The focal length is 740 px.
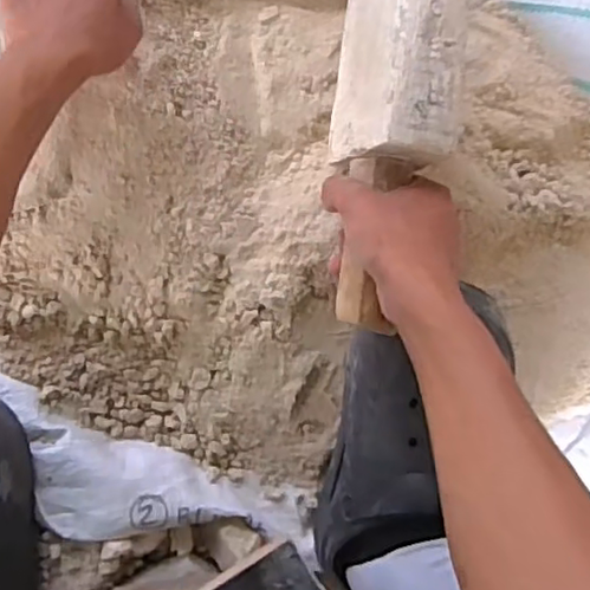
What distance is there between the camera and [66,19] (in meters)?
0.441

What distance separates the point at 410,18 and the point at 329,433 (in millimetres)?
337

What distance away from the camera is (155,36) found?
1.792ft

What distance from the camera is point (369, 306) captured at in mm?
486

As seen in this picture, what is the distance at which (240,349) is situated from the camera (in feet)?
1.953

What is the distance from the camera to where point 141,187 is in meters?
0.560

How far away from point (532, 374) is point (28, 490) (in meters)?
0.413

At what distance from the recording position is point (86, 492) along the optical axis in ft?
1.900

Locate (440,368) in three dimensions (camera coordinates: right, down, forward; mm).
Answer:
(76, 38, 410)

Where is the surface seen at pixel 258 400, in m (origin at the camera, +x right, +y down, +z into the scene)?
(-0.032, 0.085, 0.613)

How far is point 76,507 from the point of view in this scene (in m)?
0.581

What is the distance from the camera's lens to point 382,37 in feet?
1.546

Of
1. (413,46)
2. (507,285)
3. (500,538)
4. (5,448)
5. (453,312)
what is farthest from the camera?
(507,285)

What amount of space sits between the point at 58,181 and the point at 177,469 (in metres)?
0.254

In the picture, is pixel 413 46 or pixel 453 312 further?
pixel 413 46

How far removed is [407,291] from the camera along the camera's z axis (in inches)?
16.97

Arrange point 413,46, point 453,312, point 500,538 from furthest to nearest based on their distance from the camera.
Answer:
1. point 413,46
2. point 453,312
3. point 500,538

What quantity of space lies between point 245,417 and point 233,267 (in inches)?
5.08

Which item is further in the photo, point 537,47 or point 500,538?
point 537,47

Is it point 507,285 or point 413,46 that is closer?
point 413,46

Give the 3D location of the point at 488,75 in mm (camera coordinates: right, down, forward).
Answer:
(152, -176, 591)

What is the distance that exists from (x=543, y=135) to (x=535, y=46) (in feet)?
0.261

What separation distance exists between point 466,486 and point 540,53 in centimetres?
39.7
